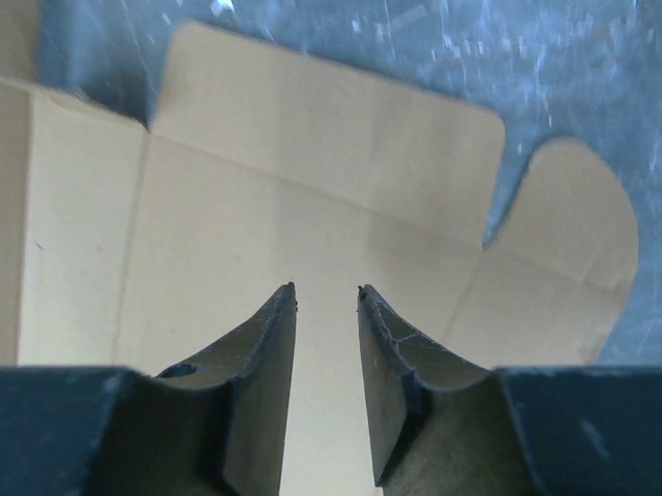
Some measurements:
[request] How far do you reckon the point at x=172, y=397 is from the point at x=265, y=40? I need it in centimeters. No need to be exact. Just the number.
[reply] 19
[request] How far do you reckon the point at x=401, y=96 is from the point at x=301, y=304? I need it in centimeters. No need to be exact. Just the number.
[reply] 12
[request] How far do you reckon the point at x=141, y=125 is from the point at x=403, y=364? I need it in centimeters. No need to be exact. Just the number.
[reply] 20
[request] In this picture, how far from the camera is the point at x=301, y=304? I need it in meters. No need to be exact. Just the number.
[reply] 0.22
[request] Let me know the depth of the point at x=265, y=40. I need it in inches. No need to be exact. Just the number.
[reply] 7
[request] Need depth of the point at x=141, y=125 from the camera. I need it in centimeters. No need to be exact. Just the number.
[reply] 21
